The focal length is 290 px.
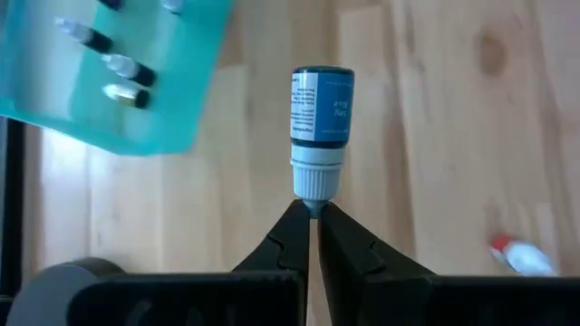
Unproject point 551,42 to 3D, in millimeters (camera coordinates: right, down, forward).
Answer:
(182, -87, 204)

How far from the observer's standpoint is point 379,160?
228 millimetres

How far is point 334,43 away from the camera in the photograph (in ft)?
0.808

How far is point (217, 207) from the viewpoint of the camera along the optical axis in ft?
0.859

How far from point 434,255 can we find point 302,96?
0.595ft

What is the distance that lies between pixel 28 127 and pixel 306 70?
0.395 metres

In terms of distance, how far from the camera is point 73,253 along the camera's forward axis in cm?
30.1

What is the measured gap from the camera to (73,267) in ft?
0.877

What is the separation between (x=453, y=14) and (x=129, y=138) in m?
0.309

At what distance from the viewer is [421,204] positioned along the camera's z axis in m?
0.217

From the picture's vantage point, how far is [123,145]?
292mm

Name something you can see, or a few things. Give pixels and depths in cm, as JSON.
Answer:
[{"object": "blue food coloring bottle", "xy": [321, 127], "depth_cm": 8.8}]

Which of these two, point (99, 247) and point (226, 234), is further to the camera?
point (99, 247)

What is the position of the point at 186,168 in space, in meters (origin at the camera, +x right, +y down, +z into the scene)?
(-0.099, 0.003, 0.274)

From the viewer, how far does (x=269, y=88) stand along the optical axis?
258 millimetres

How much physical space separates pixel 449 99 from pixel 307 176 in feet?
0.581

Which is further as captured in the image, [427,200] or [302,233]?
[427,200]

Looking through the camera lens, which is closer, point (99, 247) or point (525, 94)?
point (525, 94)
